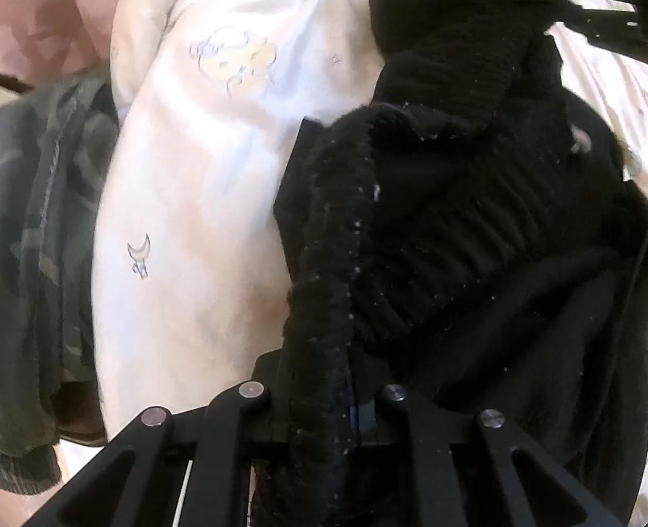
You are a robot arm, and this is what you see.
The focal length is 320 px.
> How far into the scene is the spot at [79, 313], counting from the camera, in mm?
133 millimeters.
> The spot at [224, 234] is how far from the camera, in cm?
14.3 centimeters.
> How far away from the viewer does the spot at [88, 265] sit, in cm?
14.1 centimeters.
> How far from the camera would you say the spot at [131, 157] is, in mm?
143 millimeters.
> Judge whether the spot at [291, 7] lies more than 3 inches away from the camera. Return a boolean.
True
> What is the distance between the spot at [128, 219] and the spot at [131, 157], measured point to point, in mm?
35 millimeters.
